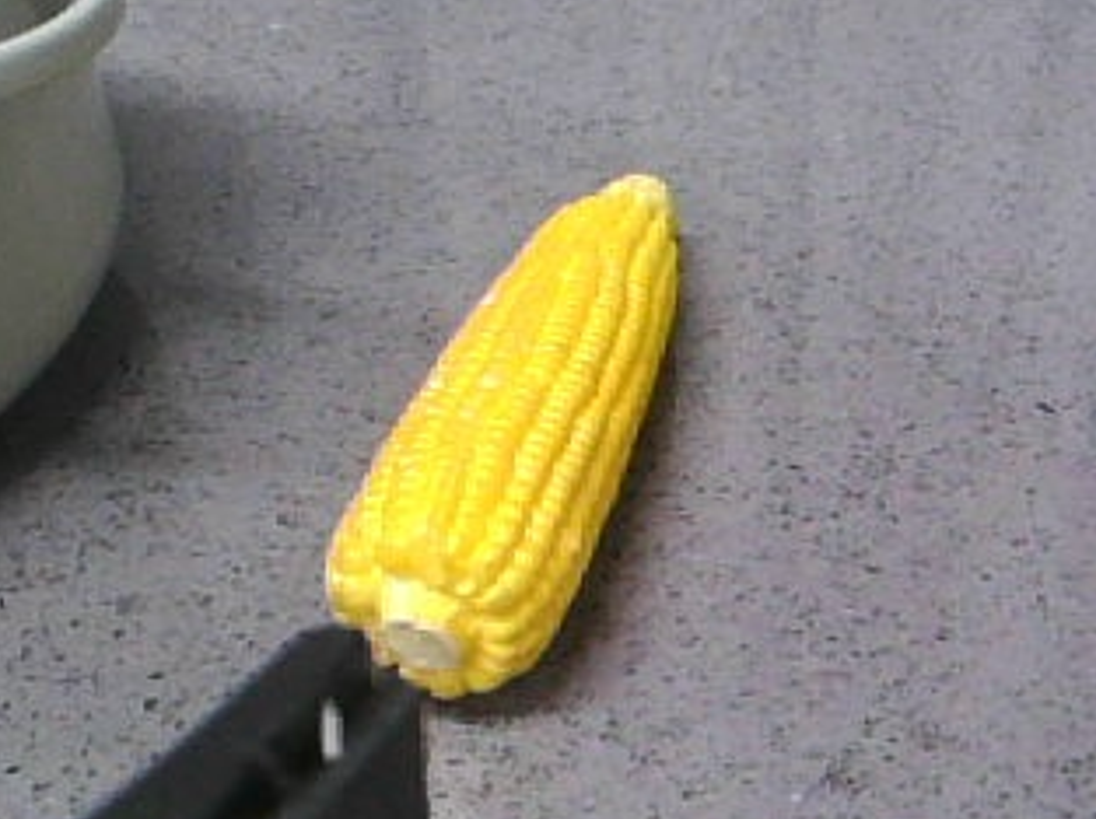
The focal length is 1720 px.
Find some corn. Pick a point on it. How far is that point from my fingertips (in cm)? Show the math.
Where the fingertips would meet: pixel (852, 737), depth: about 11.7 cm
Corn: pixel (474, 523), depth: about 34.8 cm
Forward = object depth - fingertip depth = 34.8 - 11.7 = 23.1 cm
Right of the fingertips: about -7.0 cm
Down from the fingertips: about 2.0 cm
Straight-line distance = sqrt(forward^2 + right^2 + down^2) = sqrt(23.1^2 + (-7.0)^2 + 2.0^2) = 24.2 cm
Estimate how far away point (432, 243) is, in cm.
50.8
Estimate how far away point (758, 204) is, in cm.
53.3
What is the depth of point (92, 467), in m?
0.422
